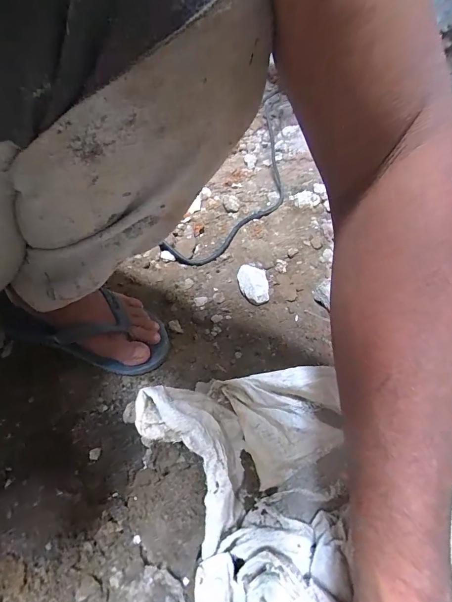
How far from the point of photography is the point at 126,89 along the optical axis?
14.1cm

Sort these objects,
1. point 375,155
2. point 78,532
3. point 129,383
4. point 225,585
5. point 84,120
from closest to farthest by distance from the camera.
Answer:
1. point 84,120
2. point 375,155
3. point 225,585
4. point 78,532
5. point 129,383

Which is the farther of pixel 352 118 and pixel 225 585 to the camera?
pixel 225 585

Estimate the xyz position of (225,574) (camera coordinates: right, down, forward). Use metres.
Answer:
(0.000, 0.234, 0.283)

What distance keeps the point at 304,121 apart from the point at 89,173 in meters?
0.132

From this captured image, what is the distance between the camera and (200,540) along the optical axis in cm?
30.0

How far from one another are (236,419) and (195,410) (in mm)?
54

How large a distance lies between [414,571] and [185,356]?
36.9cm

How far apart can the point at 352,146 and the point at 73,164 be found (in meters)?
0.155

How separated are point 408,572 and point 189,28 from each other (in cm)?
24.5

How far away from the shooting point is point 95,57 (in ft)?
0.431

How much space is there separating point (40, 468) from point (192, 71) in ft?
1.348

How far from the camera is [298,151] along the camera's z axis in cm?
81.8

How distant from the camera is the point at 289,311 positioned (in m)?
0.541

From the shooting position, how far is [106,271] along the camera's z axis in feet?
1.003

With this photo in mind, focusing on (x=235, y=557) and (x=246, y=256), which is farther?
(x=246, y=256)

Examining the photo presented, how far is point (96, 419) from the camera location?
1.362 ft

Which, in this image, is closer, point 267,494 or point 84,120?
point 84,120

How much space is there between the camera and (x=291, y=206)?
68.0 centimetres

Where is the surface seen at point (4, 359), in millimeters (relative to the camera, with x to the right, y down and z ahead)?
(-315, 83, 469)

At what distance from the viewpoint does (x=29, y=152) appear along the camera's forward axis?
16.6 centimetres

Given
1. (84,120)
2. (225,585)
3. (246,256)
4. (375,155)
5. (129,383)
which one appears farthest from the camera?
(246,256)

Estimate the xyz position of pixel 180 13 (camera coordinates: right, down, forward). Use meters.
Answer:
(-0.017, -0.106, 0.121)
